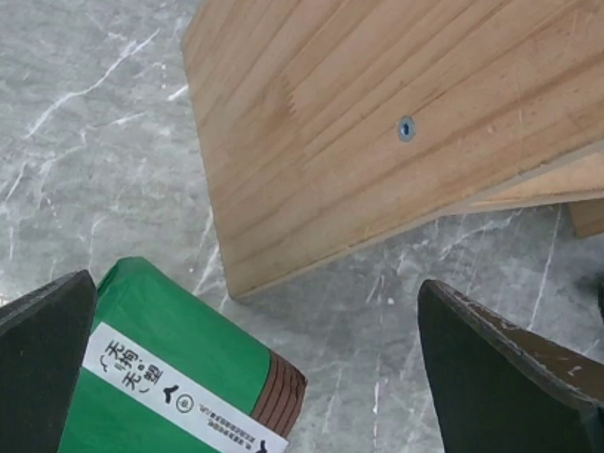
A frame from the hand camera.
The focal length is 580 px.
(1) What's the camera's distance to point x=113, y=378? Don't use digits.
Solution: Two hundred forty-five millimetres
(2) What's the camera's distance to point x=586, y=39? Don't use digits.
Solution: One hundred sixty-four millimetres
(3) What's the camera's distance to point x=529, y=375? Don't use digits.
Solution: Eighty-six millimetres
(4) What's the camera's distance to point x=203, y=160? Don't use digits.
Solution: Four hundred eighteen millimetres
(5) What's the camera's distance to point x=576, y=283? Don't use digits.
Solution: Five hundred seventy-seven millimetres
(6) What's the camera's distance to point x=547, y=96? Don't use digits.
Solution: One hundred seventy-seven millimetres
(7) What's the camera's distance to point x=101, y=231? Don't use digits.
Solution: Three hundred seventy millimetres
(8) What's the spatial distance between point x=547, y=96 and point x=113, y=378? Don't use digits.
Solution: One hundred ninety-eight millimetres
